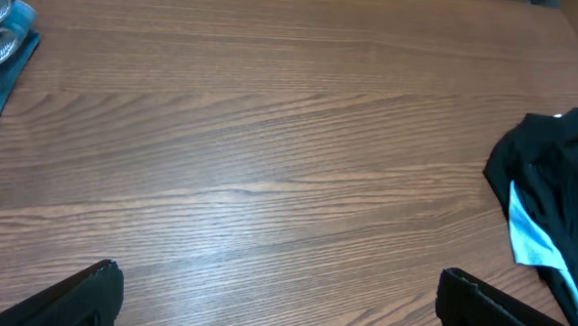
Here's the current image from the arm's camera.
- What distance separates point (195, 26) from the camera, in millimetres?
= 442
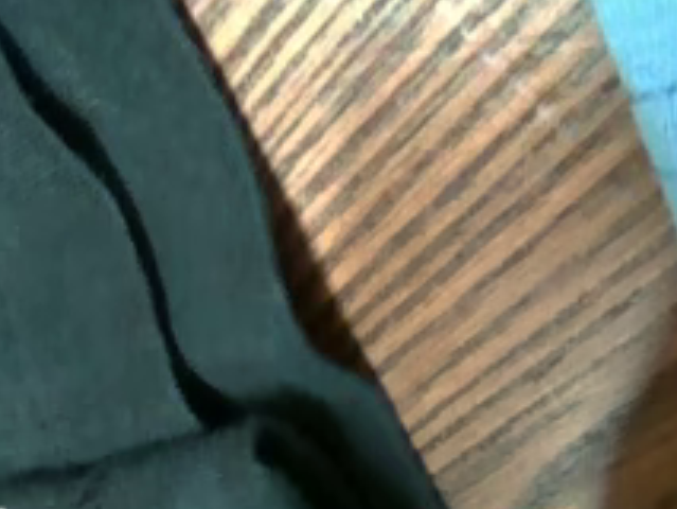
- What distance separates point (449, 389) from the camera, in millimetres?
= 102
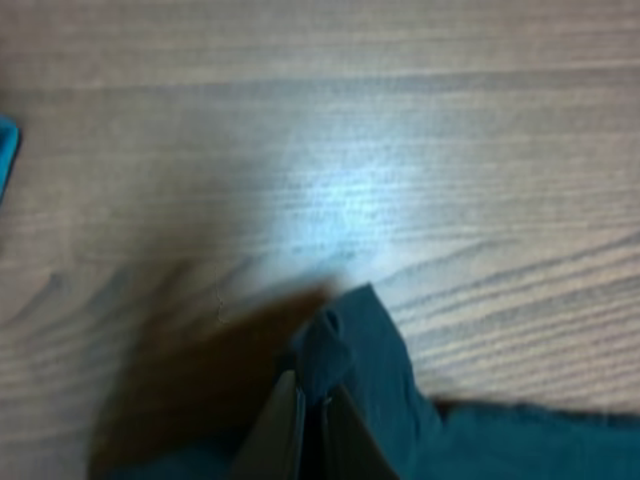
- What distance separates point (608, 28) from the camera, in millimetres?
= 246
